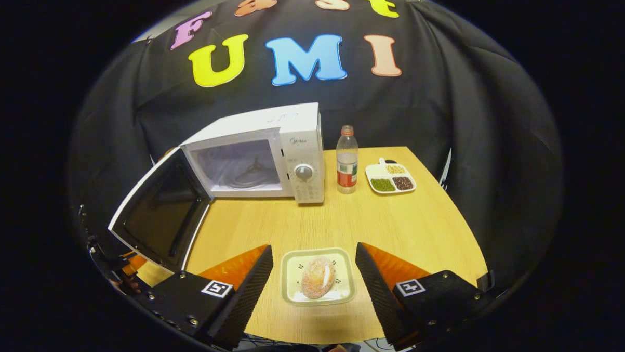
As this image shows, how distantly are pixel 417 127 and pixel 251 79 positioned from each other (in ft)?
2.719

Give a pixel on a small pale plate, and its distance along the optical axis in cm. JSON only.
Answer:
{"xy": [344, 294], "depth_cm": 23.9}

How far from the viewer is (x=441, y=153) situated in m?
0.680

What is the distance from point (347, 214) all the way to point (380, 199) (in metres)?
0.111

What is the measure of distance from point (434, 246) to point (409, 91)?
2.423ft

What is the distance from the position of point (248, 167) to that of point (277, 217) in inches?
10.43

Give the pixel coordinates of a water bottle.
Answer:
(347, 162)

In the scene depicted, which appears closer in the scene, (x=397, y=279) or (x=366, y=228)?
(x=397, y=279)

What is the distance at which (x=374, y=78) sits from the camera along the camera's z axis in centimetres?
58.2

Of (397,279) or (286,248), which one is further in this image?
(286,248)

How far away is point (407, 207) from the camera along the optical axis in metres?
0.401

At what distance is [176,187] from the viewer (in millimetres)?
351

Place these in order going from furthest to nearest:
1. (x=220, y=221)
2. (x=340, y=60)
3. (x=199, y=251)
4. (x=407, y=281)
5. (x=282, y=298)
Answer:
(x=340, y=60)
(x=220, y=221)
(x=199, y=251)
(x=282, y=298)
(x=407, y=281)

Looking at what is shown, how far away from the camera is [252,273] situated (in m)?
0.089

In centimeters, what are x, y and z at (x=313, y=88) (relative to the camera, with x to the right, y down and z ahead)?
(0.1, -42.7, 62.6)

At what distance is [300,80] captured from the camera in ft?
1.980

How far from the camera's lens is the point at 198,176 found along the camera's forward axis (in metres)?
0.435

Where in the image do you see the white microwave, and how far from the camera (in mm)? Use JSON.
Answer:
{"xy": [292, 139], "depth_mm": 334}

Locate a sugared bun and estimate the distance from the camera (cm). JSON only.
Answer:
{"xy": [318, 276], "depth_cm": 24.7}

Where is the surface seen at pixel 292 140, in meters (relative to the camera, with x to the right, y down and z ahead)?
(-0.041, -0.084, 0.335)

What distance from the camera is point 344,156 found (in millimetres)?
414
